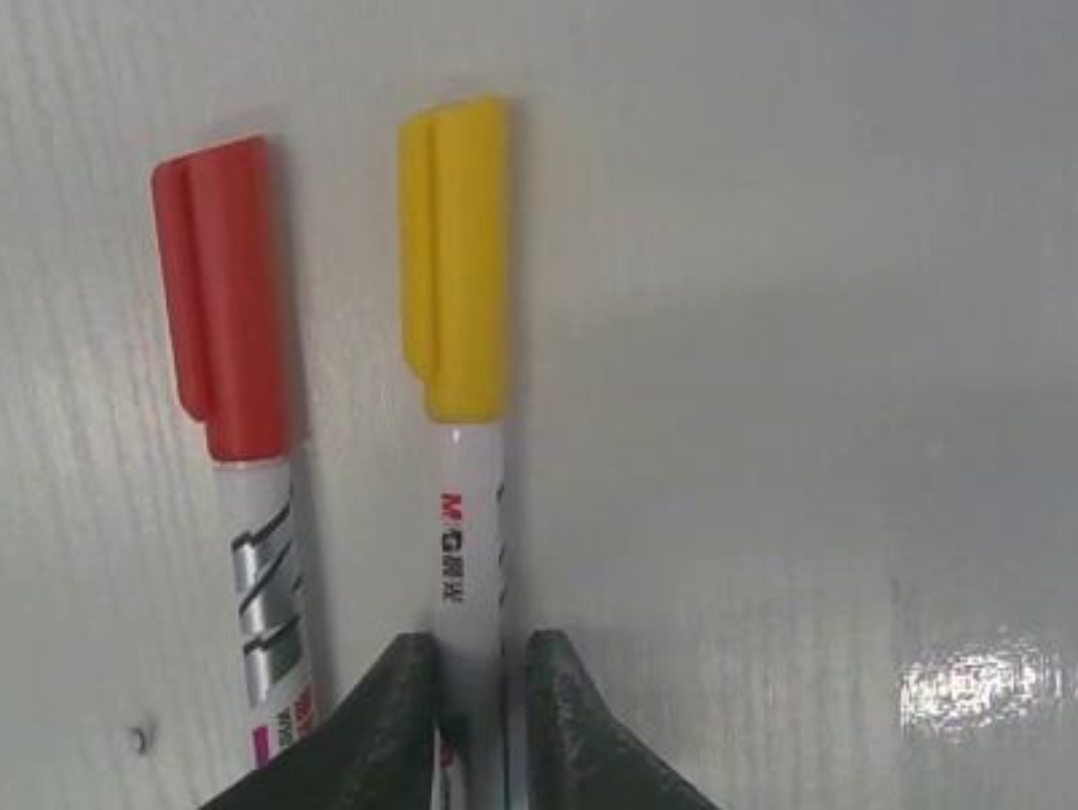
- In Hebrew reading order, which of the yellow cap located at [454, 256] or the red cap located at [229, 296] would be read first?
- the yellow cap
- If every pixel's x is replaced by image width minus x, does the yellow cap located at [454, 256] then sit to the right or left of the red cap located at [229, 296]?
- left
